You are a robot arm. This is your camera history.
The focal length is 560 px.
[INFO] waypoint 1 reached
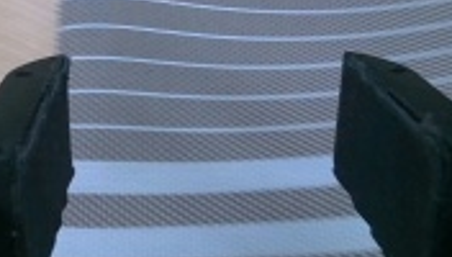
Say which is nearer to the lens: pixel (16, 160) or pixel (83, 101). Pixel (16, 160)
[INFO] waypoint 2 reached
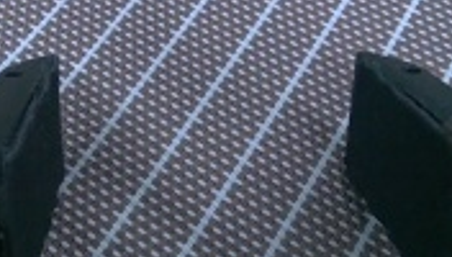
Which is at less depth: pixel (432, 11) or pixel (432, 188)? Pixel (432, 188)
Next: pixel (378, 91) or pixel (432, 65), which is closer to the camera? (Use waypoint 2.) Pixel (378, 91)
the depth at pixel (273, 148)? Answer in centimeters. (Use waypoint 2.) 11.9 centimeters
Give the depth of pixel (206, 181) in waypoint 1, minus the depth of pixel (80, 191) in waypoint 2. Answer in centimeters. 9.5 centimeters
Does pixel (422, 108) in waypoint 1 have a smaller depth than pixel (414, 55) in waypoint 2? Yes
